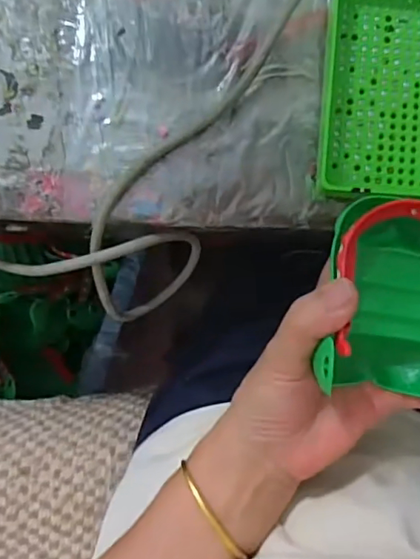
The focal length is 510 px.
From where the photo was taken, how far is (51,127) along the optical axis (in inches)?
12.98

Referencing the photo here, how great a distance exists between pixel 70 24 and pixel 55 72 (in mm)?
32

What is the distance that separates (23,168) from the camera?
1.084 feet

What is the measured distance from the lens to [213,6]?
12.90 inches

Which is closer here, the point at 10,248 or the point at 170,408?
the point at 170,408

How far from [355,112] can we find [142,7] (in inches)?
6.06

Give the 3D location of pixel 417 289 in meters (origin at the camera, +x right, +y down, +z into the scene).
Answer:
(0.108, 0.005, 0.261)

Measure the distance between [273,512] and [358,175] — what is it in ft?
0.671

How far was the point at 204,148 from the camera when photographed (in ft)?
1.071

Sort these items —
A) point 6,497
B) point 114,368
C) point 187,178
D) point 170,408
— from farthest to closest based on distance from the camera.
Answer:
point 114,368 > point 6,497 > point 170,408 > point 187,178

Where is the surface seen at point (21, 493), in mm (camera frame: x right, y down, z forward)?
(-165, 188, 475)

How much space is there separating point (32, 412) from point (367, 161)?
15.73 inches

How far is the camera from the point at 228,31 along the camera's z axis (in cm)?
32.7

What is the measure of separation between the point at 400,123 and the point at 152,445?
296 millimetres

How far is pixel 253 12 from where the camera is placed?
0.328 m

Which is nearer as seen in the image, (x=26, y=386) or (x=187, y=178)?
(x=187, y=178)

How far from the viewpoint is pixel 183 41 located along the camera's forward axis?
32.6cm

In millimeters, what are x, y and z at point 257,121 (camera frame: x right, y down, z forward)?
(31, -102, 325)

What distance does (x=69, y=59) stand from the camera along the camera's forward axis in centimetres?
33.0

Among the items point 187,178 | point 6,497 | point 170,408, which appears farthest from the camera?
point 6,497

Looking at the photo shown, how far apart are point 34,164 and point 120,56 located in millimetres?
89

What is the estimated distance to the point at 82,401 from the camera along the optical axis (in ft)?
1.772

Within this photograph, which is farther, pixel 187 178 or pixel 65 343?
pixel 65 343
